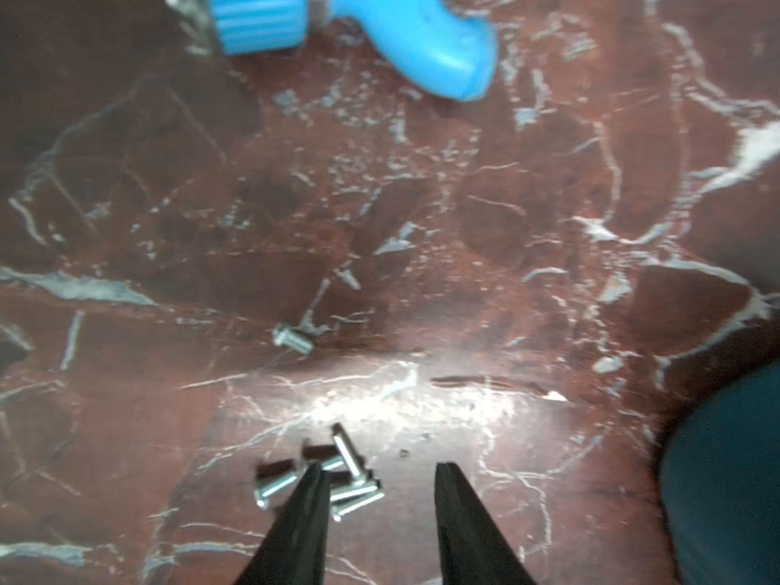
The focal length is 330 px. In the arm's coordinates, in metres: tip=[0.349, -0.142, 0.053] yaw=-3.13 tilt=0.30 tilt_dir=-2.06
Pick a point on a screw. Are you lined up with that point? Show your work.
Screw: pixel (286, 338)
Spot straight below the gripper: (368, 406)
Error right in the picture ≈ -0.030 m
Error up in the picture ≈ 0.029 m
Picture right, in the arm's axes = (cos(yaw), sin(yaw)) = (cos(-3.13), sin(-3.13)) = (-1.000, -0.012)
Picture up, in the arm's axes = (-sin(yaw), cos(yaw)) = (0.012, -1.000)
Move = error right × picture right + error up × picture up = -0.030 × (-1.000, -0.012) + 0.029 × (0.012, -1.000) = (0.030, -0.029) m
New position = tip + move = (0.349, -0.142) + (0.030, -0.029) = (0.379, -0.171) m
Distance to move = √(0.030² + (-0.029)²) = 0.042 m
Lined up (within 0.02 m)? 0.042 ≥ 0.02, so no
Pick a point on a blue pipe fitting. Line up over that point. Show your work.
Blue pipe fitting: pixel (442, 49)
Spot straight below the gripper: (368, 406)
Error right in the picture ≈ 0.019 m
Error up in the picture ≈ 0.112 m
Picture right, in the arm's axes = (cos(yaw), sin(yaw)) = (cos(-3.13), sin(-3.13)) = (-1.000, -0.012)
Picture up, in the arm's axes = (-sin(yaw), cos(yaw)) = (0.012, -1.000)
Move = error right × picture right + error up × picture up = 0.019 × (-1.000, -0.012) + 0.112 × (0.012, -1.000) = (-0.018, -0.112) m
New position = tip + move = (0.349, -0.142) + (-0.018, -0.112) = (0.331, -0.254) m
Distance to move = √((-0.018)² + (-0.112)²) = 0.113 m
Already lined up (within 0.02 m)? 0.113 ≥ 0.02, so no
